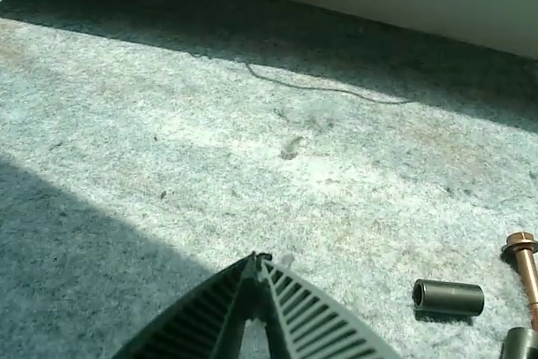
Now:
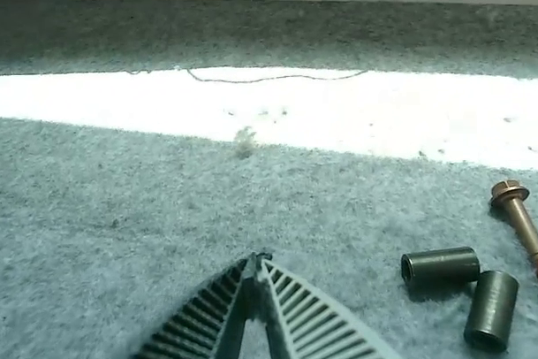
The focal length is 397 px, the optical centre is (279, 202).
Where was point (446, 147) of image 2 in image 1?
[472, 189]
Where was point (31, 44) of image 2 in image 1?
[102, 5]
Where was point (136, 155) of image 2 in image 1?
[189, 135]
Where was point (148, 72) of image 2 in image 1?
[209, 57]
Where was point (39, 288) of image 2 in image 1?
[88, 239]
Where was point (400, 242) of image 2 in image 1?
[416, 267]
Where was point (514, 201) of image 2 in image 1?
[525, 252]
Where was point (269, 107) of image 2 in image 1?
[317, 116]
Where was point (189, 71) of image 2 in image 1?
[248, 65]
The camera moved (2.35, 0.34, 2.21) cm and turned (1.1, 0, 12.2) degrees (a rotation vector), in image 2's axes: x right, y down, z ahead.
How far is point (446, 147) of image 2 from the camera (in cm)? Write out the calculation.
In image 1: (472, 189)
Lens distortion: small
With the camera's turn undone = (472, 189) rotated by (-1.1, 0, -12.2) degrees = (465, 156)
Disparity in x = 465 - 446 = 19 px
Pixels from centre = 465 - 279 = 186 px
Depth = (focal length × move right - pixels from centre × move ahead) / disparity = (397 × 2.35 - 186 × 2.21) / 19 = (932.95 - 411.06) / 19 = 521.89 / 19 = 27.5 cm
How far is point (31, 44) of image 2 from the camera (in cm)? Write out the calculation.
In image 1: (102, 5)
Lens distortion: small
With the camera's turn undone = (102, 5) rotated by (-1.1, 0, -12.2) degrees = (67, 56)
Disparity in x = 67 - 31 = 36 px
Pixels from centre = 67 - 279 = -212 px
Depth = (focal length × move right - pixels from centre × move ahead) / disparity = (397 × 2.35 - (-212) × 2.21) / 36 = (932.95 - (-468.52)) / 36 = 1401.47 / 36 = 38.9 cm
